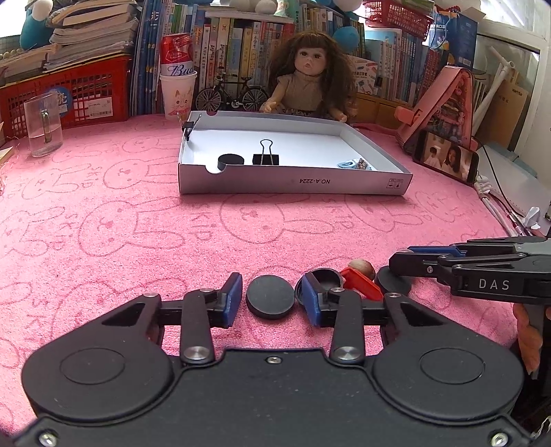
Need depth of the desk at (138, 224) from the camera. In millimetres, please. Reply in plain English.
Maybe 210 millimeters.
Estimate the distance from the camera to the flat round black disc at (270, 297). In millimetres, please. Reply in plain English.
About 164 millimeters.
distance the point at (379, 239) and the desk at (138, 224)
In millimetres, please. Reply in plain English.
Roughly 233 millimeters in a straight line.
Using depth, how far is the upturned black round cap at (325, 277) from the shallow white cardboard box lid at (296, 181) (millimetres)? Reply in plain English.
My estimate is 136 millimeters.
